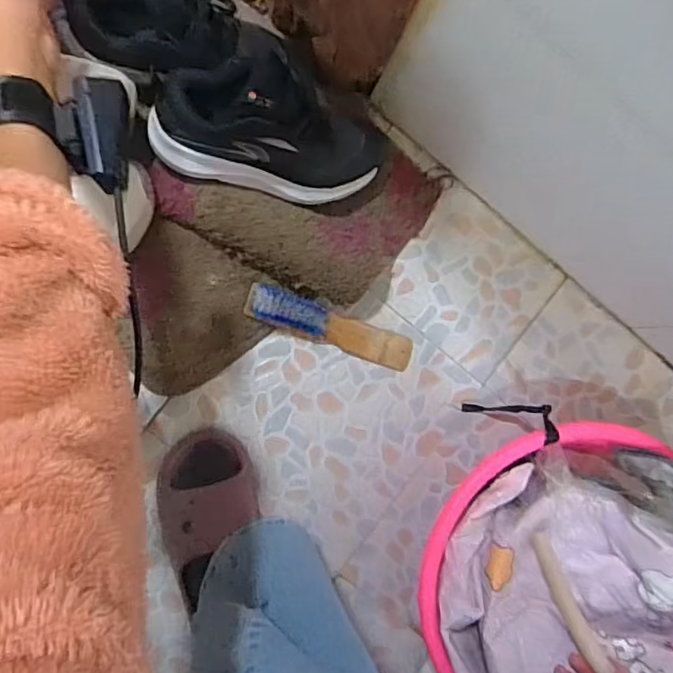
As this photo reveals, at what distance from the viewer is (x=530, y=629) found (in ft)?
2.07

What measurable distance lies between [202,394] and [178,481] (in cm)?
10.4

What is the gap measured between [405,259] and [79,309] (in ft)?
1.68

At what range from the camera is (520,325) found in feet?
2.54

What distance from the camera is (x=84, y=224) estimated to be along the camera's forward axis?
0.29 metres

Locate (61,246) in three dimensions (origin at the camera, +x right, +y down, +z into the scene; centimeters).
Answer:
(-13.7, -4.5, 29.1)

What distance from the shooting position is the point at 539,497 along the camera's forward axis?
0.67m

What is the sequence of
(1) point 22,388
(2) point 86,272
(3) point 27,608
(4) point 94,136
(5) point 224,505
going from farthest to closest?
(5) point 224,505
(4) point 94,136
(2) point 86,272
(1) point 22,388
(3) point 27,608

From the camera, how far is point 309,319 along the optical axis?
69.9 cm

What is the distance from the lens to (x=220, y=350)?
0.70 m

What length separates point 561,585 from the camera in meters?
0.64

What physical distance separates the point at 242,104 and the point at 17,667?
49.9 cm

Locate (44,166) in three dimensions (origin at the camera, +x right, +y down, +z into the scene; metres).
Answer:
(-0.175, -0.102, 0.350)

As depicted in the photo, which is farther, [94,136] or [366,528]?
[366,528]

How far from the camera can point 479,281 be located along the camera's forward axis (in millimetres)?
767

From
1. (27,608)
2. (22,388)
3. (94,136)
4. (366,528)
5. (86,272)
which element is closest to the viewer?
(27,608)

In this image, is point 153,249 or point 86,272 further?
point 153,249

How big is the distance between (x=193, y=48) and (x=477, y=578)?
62.1cm

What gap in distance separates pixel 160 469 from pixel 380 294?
337mm

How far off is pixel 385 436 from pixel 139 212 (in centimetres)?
39.5

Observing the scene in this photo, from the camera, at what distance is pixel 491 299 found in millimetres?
772

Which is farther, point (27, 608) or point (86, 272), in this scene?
point (86, 272)

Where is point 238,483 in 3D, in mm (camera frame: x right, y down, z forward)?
(-112, 168, 674)
